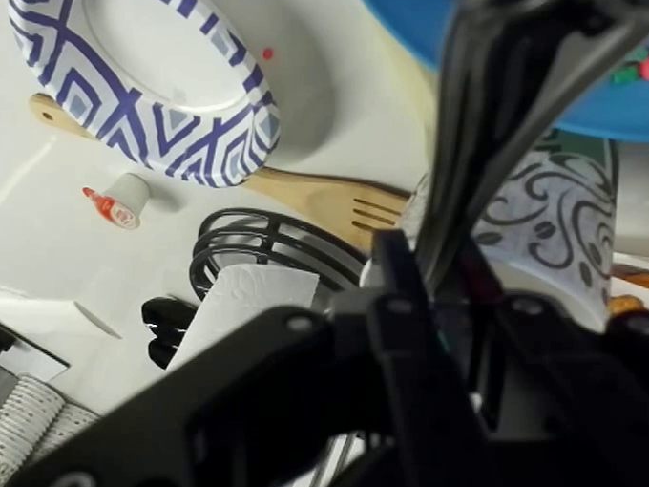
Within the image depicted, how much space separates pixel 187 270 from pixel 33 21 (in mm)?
293

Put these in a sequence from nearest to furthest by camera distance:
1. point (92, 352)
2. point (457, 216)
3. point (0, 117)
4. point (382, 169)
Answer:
1. point (457, 216)
2. point (382, 169)
3. point (0, 117)
4. point (92, 352)

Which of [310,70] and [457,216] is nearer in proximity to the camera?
[457,216]

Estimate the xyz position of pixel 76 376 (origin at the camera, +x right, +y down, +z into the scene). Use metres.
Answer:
(-0.388, 0.208, 1.090)

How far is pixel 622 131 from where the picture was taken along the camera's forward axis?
220mm

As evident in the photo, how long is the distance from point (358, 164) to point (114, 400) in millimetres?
862

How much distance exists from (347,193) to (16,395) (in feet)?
3.340

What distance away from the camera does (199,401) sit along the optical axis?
0.100 metres

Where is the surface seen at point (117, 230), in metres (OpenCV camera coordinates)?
(-0.177, -0.011, 0.592)

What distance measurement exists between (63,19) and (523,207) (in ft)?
0.871

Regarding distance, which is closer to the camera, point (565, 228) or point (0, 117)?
point (565, 228)

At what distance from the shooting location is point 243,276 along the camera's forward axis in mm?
463

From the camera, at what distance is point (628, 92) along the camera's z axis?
0.735 feet

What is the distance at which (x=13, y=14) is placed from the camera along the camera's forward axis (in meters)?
0.342

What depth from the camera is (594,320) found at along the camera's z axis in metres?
0.224

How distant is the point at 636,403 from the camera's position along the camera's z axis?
0.097 metres

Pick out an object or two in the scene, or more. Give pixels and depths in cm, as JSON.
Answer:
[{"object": "loaded spoon", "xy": [491, 101], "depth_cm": 11.8}]

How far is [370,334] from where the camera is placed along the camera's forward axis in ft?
0.400
